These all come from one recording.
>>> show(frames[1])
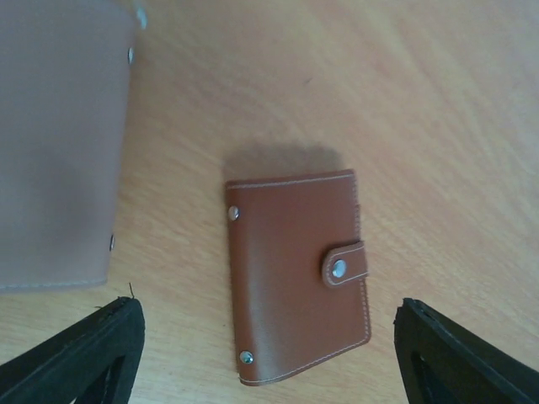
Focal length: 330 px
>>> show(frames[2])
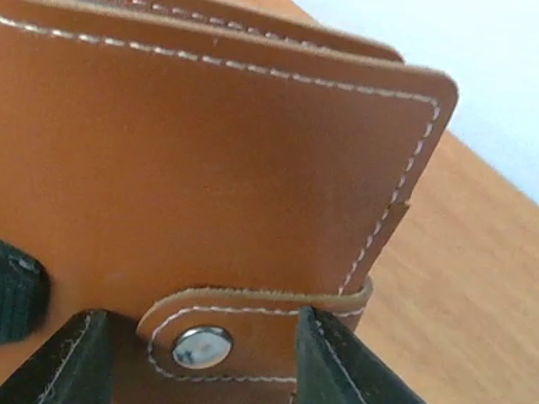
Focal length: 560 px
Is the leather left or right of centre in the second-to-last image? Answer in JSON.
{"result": "left"}
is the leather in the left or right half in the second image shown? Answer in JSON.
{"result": "left"}
